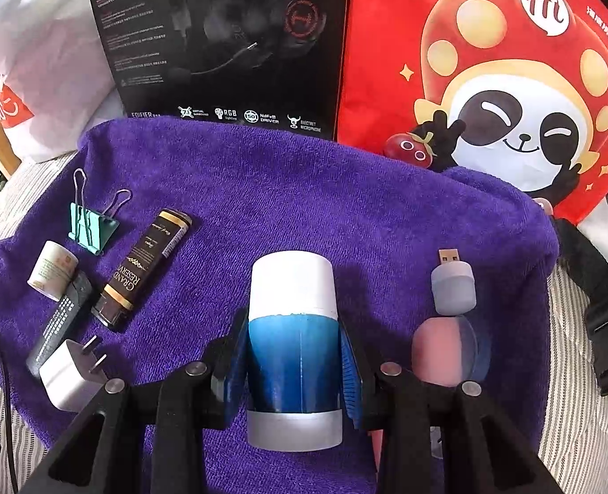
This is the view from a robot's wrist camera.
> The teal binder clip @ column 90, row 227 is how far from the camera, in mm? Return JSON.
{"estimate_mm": 136}
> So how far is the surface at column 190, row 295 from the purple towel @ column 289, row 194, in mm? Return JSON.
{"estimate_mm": 81}
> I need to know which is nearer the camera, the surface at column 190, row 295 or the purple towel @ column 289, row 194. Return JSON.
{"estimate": "surface at column 190, row 295"}
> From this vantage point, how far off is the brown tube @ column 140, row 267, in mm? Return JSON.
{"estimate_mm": 129}
